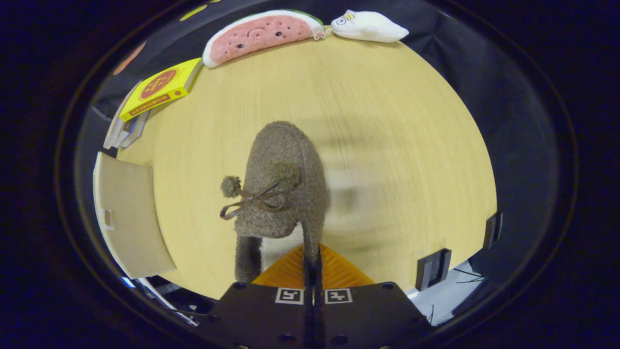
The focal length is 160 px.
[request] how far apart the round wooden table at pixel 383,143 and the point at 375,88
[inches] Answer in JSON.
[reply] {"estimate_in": 5.1}
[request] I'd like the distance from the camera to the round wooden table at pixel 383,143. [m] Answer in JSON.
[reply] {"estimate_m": 0.207}
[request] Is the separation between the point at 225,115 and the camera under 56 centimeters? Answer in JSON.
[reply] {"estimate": true}
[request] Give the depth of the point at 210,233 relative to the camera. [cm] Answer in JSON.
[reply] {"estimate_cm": 18.6}
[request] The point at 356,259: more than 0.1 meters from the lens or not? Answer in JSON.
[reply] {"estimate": true}
